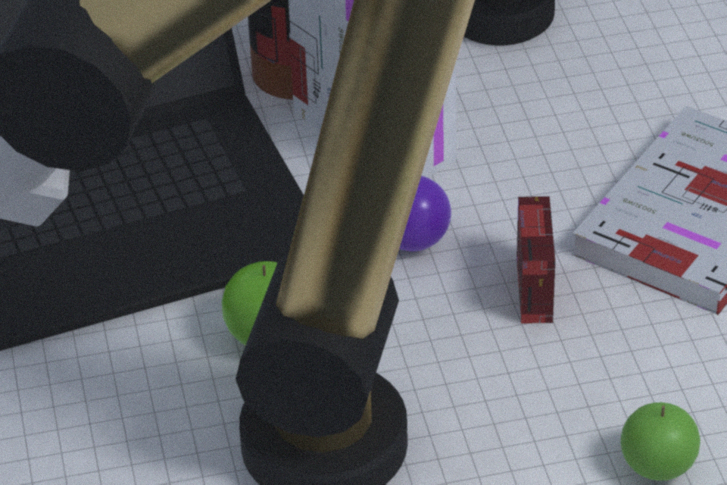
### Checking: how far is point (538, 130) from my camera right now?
210 centimetres

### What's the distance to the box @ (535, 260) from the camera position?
186 centimetres

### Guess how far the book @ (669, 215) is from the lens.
196 centimetres

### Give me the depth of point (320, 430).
171 centimetres

